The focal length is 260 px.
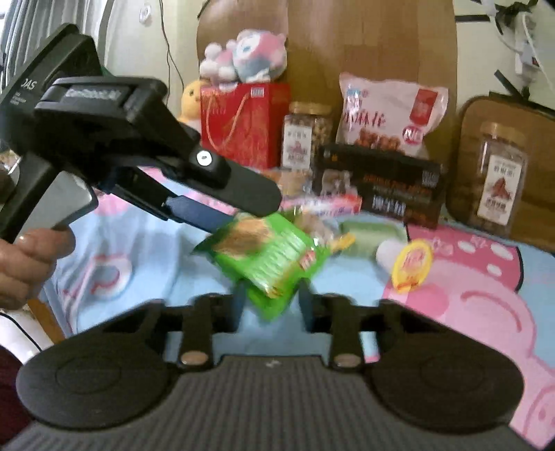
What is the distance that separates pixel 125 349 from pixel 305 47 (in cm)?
66.1

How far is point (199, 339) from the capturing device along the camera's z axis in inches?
2.53

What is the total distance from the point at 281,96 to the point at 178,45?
553mm

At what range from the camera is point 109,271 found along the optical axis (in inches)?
8.88

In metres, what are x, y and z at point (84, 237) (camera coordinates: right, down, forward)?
(-0.247, 0.019, 0.277)

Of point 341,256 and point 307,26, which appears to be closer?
point 341,256

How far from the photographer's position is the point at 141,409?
0.037 m

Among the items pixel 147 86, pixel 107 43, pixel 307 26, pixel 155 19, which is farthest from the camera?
pixel 107 43

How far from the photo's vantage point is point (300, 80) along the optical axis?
0.558 meters

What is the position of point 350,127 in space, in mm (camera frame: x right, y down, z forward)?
(159, -191, 474)

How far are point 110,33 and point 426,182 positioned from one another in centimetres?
127.8

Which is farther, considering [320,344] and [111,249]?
[111,249]

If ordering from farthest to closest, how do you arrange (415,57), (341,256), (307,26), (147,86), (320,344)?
(307,26), (415,57), (341,256), (320,344), (147,86)

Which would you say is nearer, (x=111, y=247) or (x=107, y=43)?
(x=111, y=247)

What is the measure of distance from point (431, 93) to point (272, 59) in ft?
1.129

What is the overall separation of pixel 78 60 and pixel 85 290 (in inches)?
7.84

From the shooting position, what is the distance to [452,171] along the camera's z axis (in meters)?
0.432

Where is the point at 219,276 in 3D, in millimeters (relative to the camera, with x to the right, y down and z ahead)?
(-46, 48, 227)

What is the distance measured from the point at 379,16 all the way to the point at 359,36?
72 mm

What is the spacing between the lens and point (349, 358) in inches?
2.22

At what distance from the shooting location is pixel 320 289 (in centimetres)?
21.0

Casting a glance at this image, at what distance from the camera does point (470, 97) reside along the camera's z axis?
355mm

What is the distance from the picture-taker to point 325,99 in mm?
544
